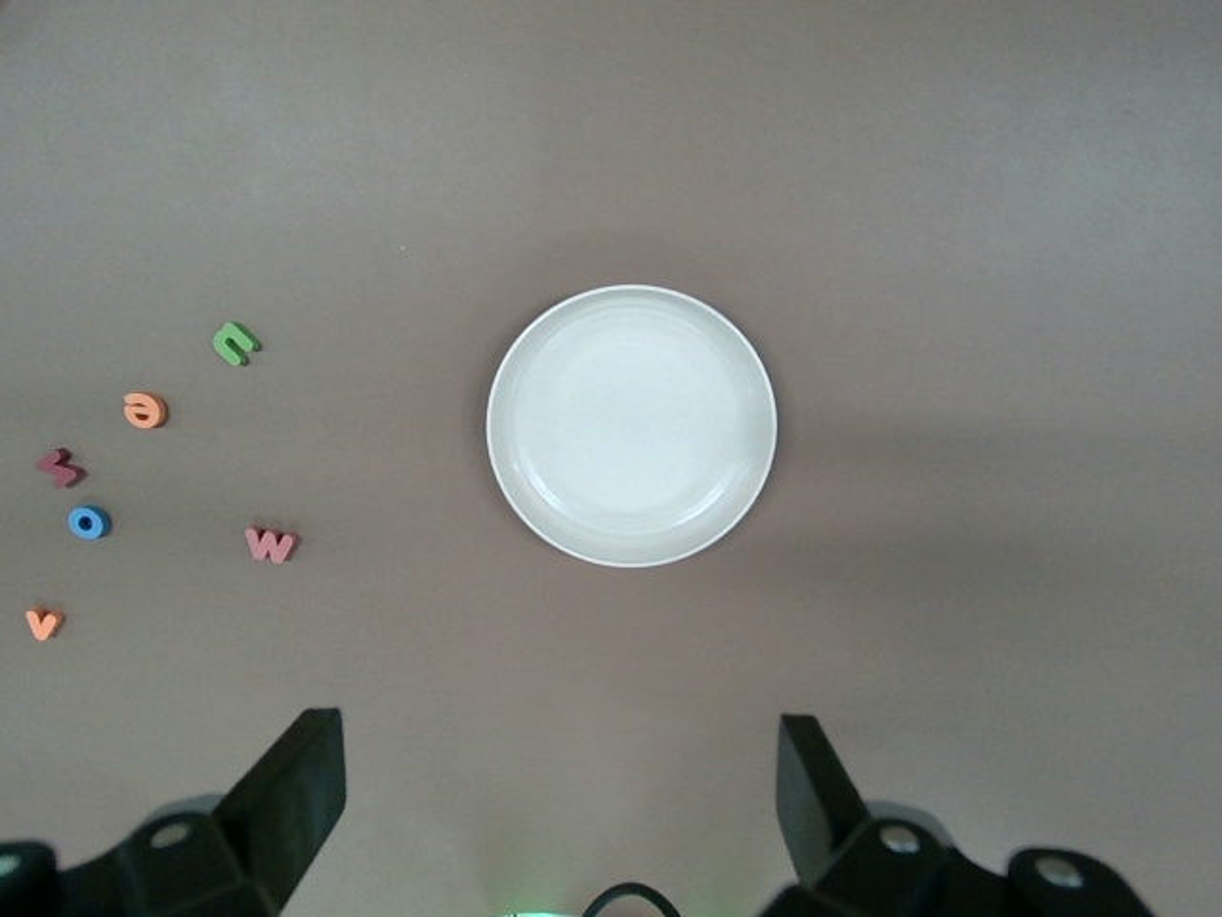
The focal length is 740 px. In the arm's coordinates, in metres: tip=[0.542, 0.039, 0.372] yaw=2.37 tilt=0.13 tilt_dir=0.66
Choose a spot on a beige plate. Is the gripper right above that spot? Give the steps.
Beige plate: at (634, 426)
Where the gripper would land: (604, 418)
Offset right in the picture ≈ 0.021 m
Offset up in the picture ≈ -0.006 m
Picture right, in the arm's axes = (cos(yaw), sin(yaw)) = (cos(2.37), sin(2.37)) = (-0.717, 0.697)
Picture up, in the arm's axes = (-sin(yaw), cos(yaw)) = (-0.697, -0.717)
Move = offset right × picture right + offset up × picture up = 0.021 × (-0.717, 0.697) + (-0.006) × (-0.697, -0.717) = (-0.011, 0.019) m
Goal = tip + move = (0.542, 0.039) + (-0.011, 0.019) = (0.531, 0.058) m
Length of the move = √((-0.011)² + 0.019²) = 0.022 m
Lined up (within 0.02 m)? 0.022 ≥ 0.02, so no
